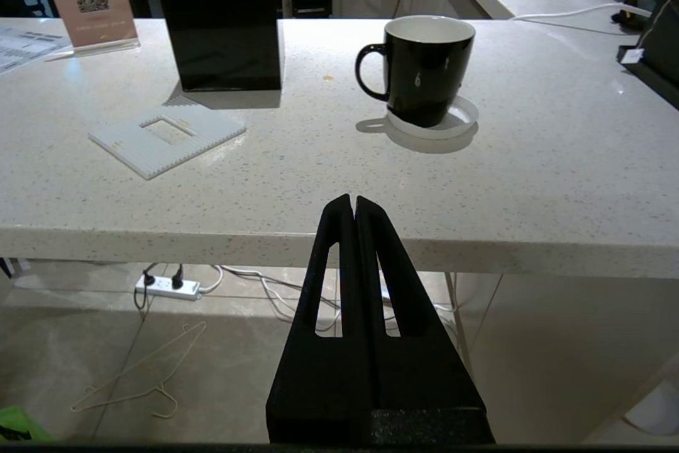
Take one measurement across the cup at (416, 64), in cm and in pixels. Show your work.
Real size ≈ 10.8 cm
Opposite edges: (365, 46), (461, 80)
Size in pixels = √((461 - 365)² + (80 - 46)²) = 102 px
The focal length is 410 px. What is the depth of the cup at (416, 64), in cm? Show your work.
Depth = focal length × real size / size in pixels = 410 × 10.8 / 102 = 43.4 cm
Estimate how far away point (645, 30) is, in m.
0.55
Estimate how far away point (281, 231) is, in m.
0.34
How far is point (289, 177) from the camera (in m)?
0.40
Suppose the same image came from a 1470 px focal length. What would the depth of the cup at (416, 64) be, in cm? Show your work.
Depth = focal length × real size / size in pixels = 1470 × 10.8 / 102 = 155.6 cm
